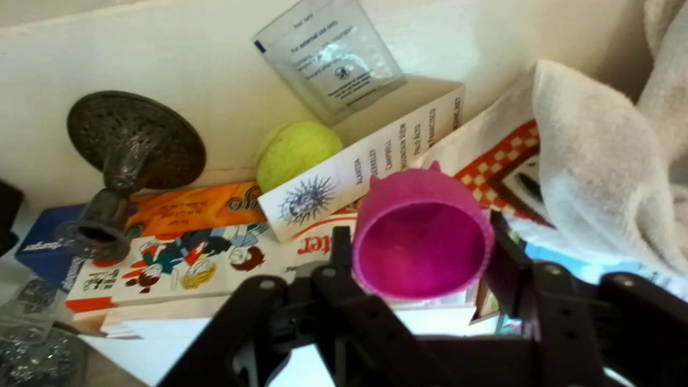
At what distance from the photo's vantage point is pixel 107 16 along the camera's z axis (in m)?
0.221

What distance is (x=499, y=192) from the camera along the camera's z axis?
24.9 centimetres

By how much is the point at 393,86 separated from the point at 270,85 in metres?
0.080

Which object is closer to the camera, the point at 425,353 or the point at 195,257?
the point at 425,353

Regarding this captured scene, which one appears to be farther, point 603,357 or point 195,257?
point 195,257

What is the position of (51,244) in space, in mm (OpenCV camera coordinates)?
(-237, 39, 318)

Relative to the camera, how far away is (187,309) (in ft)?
0.824

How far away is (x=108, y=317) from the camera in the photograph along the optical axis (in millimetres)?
259

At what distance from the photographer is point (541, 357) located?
81 mm

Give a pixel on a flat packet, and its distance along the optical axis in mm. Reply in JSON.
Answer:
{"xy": [330, 59], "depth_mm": 239}

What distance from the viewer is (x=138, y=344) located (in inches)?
10.92

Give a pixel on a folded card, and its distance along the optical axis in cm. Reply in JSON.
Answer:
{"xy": [371, 156], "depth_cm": 25.2}

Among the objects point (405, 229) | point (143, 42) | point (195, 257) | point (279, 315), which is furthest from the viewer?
point (195, 257)

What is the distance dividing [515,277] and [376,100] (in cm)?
16.6

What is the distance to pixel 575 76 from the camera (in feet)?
0.703

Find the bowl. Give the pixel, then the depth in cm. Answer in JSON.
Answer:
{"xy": [419, 258], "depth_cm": 18.0}

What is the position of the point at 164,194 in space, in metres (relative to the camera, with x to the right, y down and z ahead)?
(-0.152, -0.001, 0.329)

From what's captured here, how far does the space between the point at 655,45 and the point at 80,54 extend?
334mm

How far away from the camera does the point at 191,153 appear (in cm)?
29.5

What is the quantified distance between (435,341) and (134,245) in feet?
0.857
